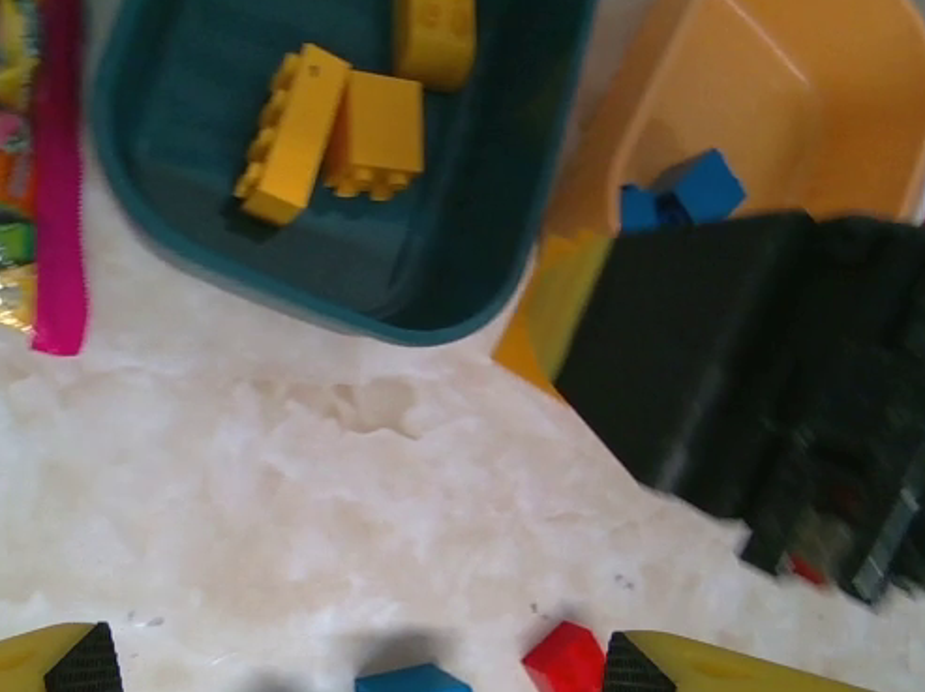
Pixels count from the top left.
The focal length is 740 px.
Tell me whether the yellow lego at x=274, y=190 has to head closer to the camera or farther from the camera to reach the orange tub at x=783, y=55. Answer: farther
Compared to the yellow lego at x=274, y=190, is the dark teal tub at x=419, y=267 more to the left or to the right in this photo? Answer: right
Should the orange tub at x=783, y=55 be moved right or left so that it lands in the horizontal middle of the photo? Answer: left
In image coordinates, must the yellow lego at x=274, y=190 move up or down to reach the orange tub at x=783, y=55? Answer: up
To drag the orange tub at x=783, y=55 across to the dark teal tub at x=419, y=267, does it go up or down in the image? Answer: down
